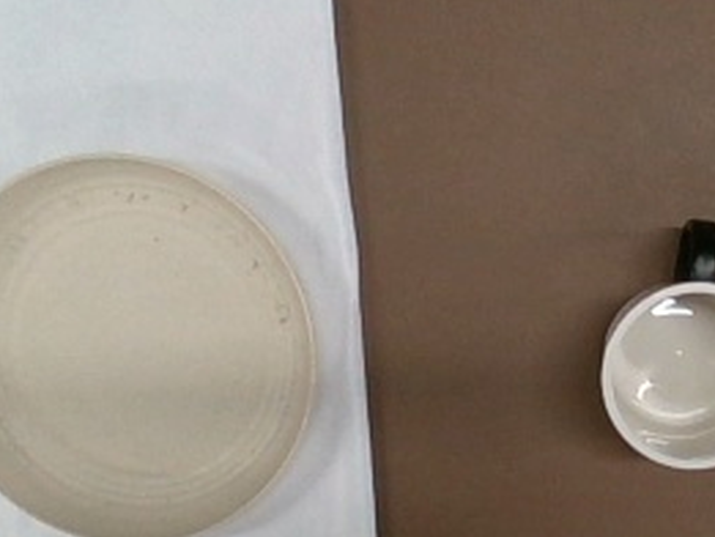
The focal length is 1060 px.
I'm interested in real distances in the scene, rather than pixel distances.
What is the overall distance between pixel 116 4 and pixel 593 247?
30.5cm

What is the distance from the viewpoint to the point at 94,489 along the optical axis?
2.163 ft

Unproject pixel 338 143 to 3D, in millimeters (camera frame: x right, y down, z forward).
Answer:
(-9, -70, 631)

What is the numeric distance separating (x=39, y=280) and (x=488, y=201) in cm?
27.0

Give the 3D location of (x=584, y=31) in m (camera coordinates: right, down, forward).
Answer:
(0.129, -0.133, 0.606)

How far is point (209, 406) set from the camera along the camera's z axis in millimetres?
648

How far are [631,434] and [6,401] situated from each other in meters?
0.373

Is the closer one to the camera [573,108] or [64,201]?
[573,108]

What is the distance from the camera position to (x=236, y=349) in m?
0.644

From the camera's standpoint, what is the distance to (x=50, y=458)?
0.665 meters

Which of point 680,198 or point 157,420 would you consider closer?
point 680,198

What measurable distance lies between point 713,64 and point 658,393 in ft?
0.620

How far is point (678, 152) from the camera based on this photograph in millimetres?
599

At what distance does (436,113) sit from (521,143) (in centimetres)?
5.1

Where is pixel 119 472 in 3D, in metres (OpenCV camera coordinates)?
(-0.143, 0.125, 0.660)

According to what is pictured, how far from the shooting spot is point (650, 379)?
0.601 meters

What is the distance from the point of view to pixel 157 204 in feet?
2.128

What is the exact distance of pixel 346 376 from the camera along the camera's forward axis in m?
0.634

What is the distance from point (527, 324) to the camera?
619 millimetres

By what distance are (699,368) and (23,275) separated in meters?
0.402

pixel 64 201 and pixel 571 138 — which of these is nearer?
pixel 571 138
